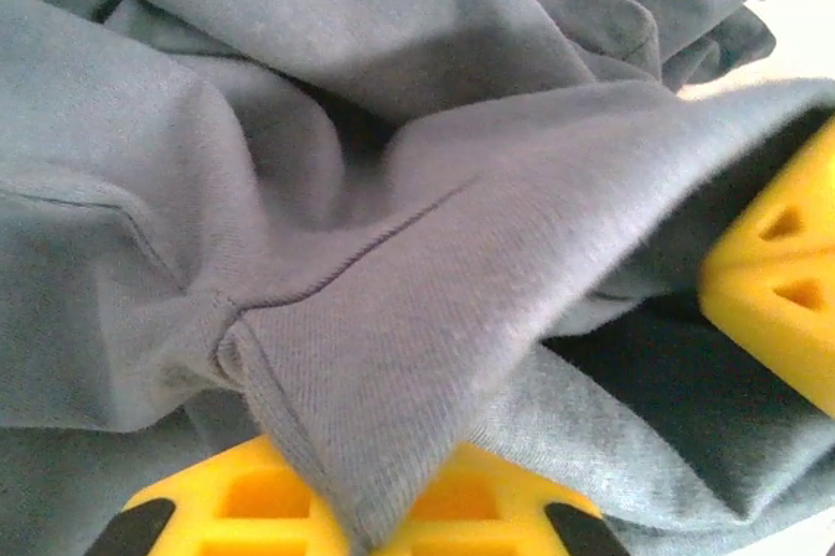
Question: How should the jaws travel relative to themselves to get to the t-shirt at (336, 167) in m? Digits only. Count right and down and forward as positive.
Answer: (-0.006, -0.020, +0.075)

